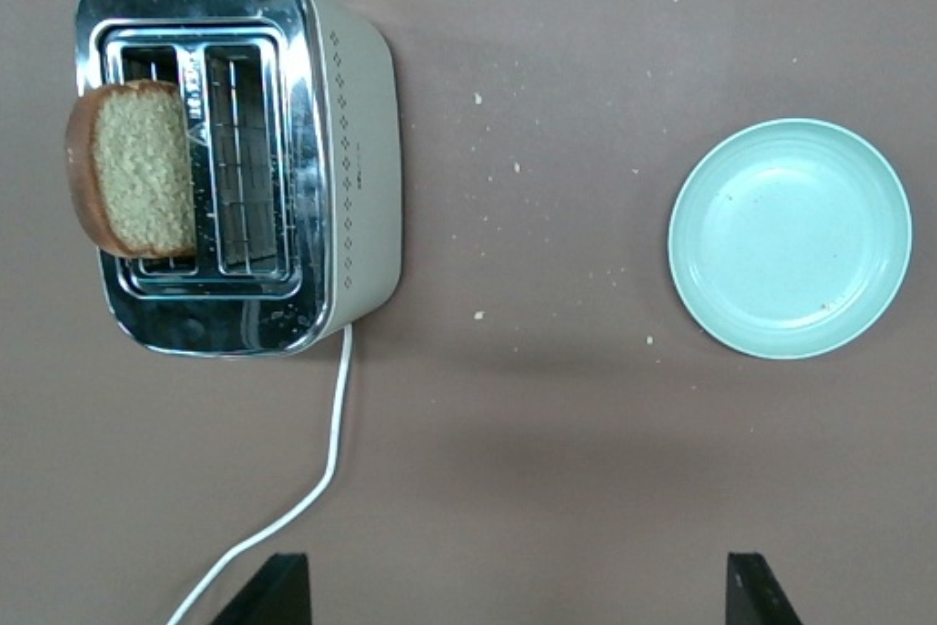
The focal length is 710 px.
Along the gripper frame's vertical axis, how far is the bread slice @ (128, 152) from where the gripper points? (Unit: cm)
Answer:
Shift 12.7 cm up.
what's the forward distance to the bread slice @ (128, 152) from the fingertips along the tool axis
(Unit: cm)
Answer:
Close to 25.7 cm.
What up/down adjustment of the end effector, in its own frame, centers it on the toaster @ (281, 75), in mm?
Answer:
Shift 174 mm up.
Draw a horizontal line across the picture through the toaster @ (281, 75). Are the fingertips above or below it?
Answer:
The fingertips appear below the toaster @ (281, 75) in the picture.
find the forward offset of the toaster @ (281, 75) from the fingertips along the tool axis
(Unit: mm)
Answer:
274 mm from the fingertips.
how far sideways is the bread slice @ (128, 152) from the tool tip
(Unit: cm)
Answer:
For the bread slice @ (128, 152): 24.6 cm left.
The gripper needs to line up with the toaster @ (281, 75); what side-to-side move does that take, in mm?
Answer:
Maybe 161 mm left.
